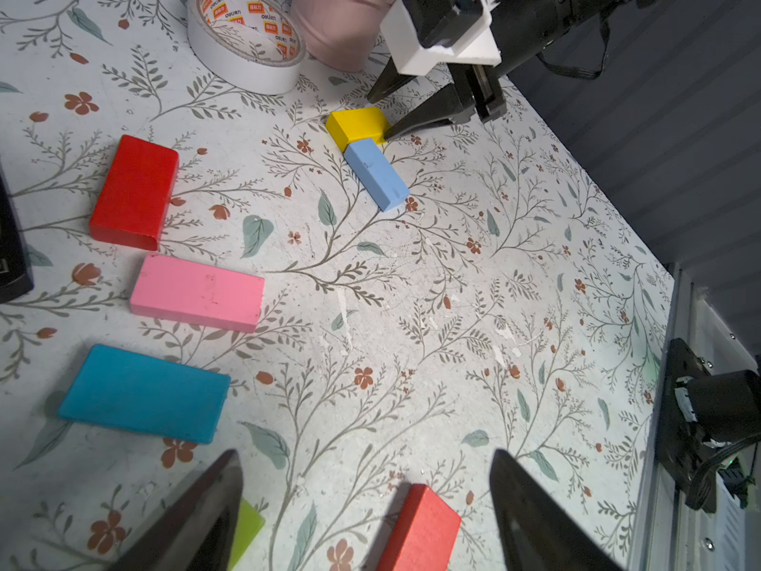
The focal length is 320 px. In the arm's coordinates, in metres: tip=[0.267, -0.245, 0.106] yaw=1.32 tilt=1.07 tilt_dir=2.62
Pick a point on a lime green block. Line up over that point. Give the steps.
Lime green block: pixel (247, 526)
Going straight down, the gripper lands at: (288, 475)
Offset right in the picture ≈ -0.019 m
Offset up in the picture ≈ -0.019 m
Picture right, in the arm's axes = (cos(yaw), sin(yaw)) = (cos(1.32), sin(1.32)) = (0.248, 0.969)
Picture up, in the arm's axes = (-sin(yaw), cos(yaw)) = (-0.969, 0.248)
Move = offset right × picture right + offset up × picture up = -0.019 × (0.248, 0.969) + (-0.019) × (-0.969, 0.248) = (0.014, -0.023) m
Target = tip + move = (0.267, -0.245) + (0.014, -0.023) = (0.281, -0.268) m
Distance to move = √(0.014² + (-0.023)²) = 0.027 m
Lined up already (within 0.02 m)? 0.027 ≥ 0.02, so no
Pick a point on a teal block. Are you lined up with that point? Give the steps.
Teal block: pixel (142, 393)
Going straight down, the gripper lands at: (288, 475)
Offset right in the picture ≈ -0.072 m
Offset up in the picture ≈ 0.028 m
Picture right, in the arm's axes = (cos(yaw), sin(yaw)) = (cos(1.32), sin(1.32)) = (0.248, 0.969)
Picture up, in the arm's axes = (-sin(yaw), cos(yaw)) = (-0.969, 0.248)
Move = offset right × picture right + offset up × picture up = -0.072 × (0.248, 0.969) + 0.028 × (-0.969, 0.248) = (-0.045, -0.063) m
Target = tip + move = (0.267, -0.245) + (-0.045, -0.063) = (0.222, -0.308) m
Distance to move = √((-0.045)² + (-0.063)²) = 0.077 m
Lined up (within 0.02 m)? 0.077 ≥ 0.02, so no
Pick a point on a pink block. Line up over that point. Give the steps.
Pink block: pixel (197, 293)
Going straight down, the gripper lands at: (288, 475)
Offset right in the picture ≈ -0.062 m
Offset up in the picture ≈ 0.077 m
Picture right, in the arm's axes = (cos(yaw), sin(yaw)) = (cos(1.32), sin(1.32)) = (0.248, 0.969)
Picture up, in the arm's axes = (-sin(yaw), cos(yaw)) = (-0.969, 0.248)
Move = offset right × picture right + offset up × picture up = -0.062 × (0.248, 0.969) + 0.077 × (-0.969, 0.248) = (-0.090, -0.041) m
Target = tip + move = (0.267, -0.245) + (-0.090, -0.041) = (0.177, -0.286) m
Distance to move = √((-0.090)² + (-0.041)²) = 0.099 m
Lined up already (within 0.02 m)? 0.099 ≥ 0.02, so no
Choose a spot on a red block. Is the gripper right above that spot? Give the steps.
Red block: pixel (134, 192)
Going straight down, the gripper lands at: (288, 475)
Offset right in the picture ≈ -0.105 m
Offset up in the picture ≈ 0.124 m
Picture right, in the arm's axes = (cos(yaw), sin(yaw)) = (cos(1.32), sin(1.32)) = (0.248, 0.969)
Picture up, in the arm's axes = (-sin(yaw), cos(yaw)) = (-0.969, 0.248)
Move = offset right × picture right + offset up × picture up = -0.105 × (0.248, 0.969) + 0.124 × (-0.969, 0.248) = (-0.146, -0.071) m
Target = tip + move = (0.267, -0.245) + (-0.146, -0.071) = (0.121, -0.316) m
Distance to move = √((-0.146)² + (-0.071)²) = 0.162 m
Lined up (within 0.02 m)? 0.162 ≥ 0.02, so no
